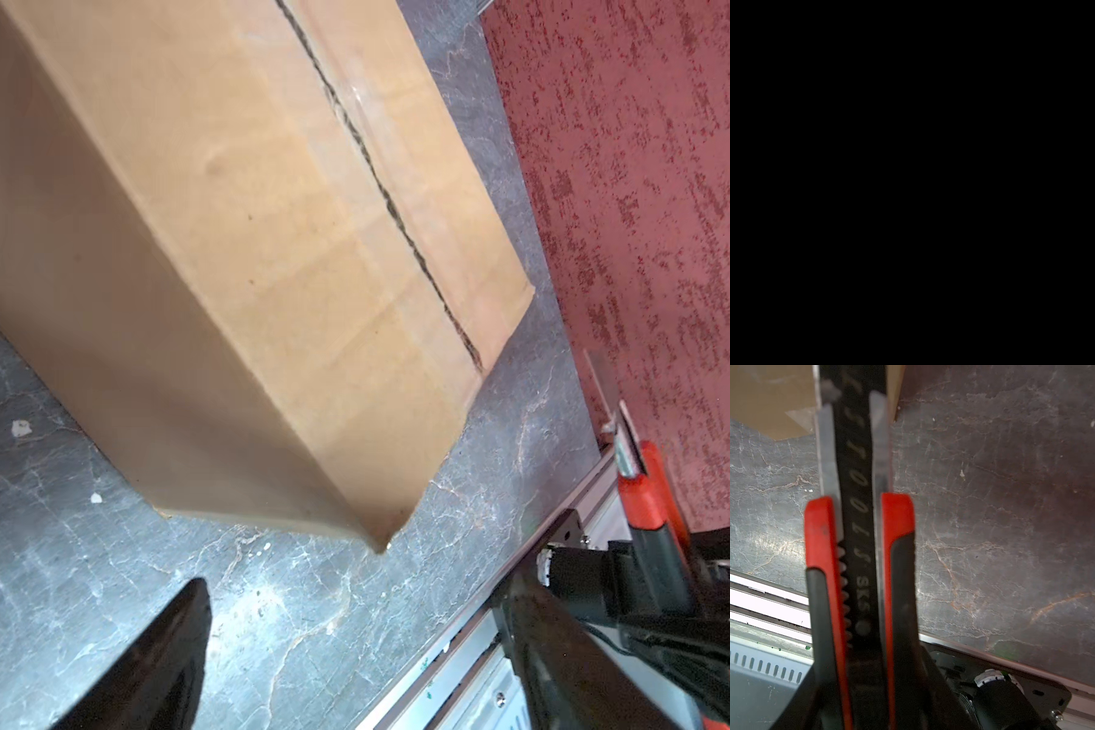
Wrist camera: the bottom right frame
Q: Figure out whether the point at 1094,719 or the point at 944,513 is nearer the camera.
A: point at 944,513
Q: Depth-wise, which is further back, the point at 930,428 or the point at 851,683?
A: point at 930,428
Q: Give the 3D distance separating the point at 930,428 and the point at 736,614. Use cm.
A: 31.6
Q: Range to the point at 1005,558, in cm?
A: 27.4
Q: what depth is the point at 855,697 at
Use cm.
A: 6.0
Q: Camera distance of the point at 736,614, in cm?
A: 22.8
